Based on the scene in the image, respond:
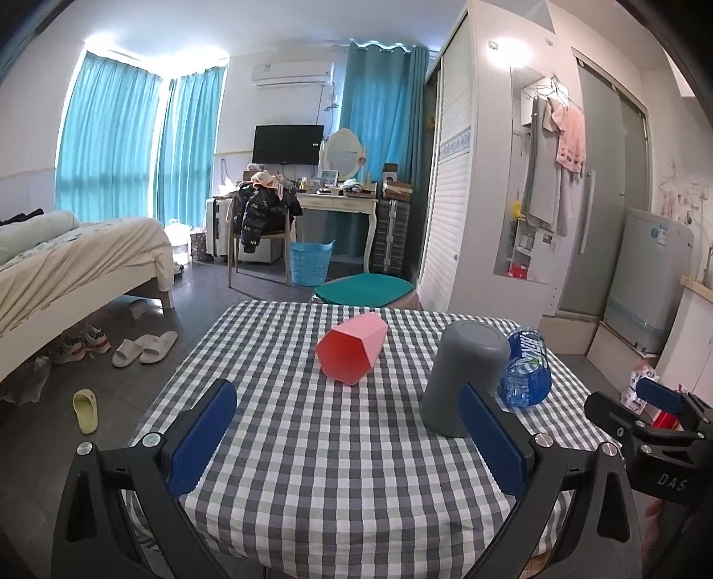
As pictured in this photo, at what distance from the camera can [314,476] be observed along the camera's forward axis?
191 mm

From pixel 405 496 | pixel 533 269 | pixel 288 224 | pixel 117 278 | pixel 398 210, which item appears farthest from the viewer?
pixel 398 210

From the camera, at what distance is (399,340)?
1.369 ft

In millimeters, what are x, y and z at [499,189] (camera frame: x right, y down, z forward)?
(734, -554, 1084)

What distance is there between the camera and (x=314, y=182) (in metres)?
2.48

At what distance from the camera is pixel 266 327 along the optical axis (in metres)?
0.42

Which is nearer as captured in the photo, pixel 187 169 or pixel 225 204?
pixel 225 204

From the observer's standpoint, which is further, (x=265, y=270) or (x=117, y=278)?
(x=265, y=270)

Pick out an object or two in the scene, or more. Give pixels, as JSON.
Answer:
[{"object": "grey cup", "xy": [463, 379]}]

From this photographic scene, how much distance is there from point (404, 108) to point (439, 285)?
2.01 metres

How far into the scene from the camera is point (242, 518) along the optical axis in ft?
0.47

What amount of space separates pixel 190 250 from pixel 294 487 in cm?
301.3

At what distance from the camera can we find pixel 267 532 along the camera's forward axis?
0.447 ft

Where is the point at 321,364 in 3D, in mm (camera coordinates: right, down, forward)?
(-30, 71, 320)

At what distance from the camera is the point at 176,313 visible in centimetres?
149.7

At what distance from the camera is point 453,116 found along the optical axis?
1362mm

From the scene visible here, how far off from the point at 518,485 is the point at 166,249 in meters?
1.77

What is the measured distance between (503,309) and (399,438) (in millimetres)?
1338
